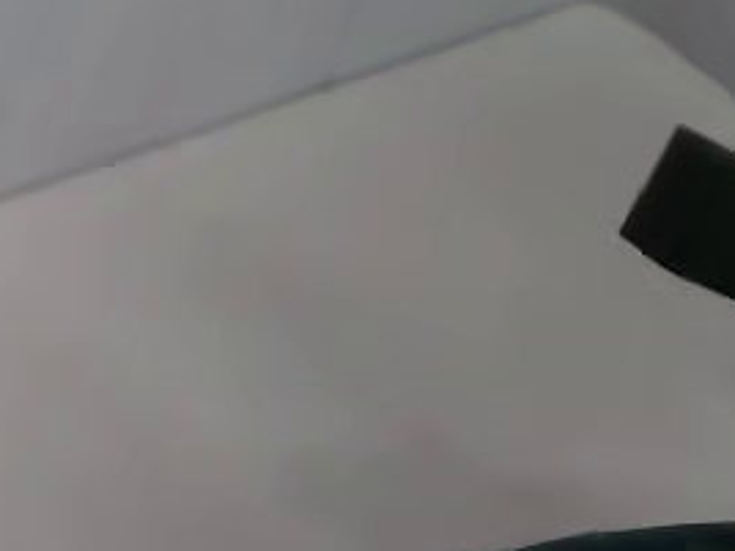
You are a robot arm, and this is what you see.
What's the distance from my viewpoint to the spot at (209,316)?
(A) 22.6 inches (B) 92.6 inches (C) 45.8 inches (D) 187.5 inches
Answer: A
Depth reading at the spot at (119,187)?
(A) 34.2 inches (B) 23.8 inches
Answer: B
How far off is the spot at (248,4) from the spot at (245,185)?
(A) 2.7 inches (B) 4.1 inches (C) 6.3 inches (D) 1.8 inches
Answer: A
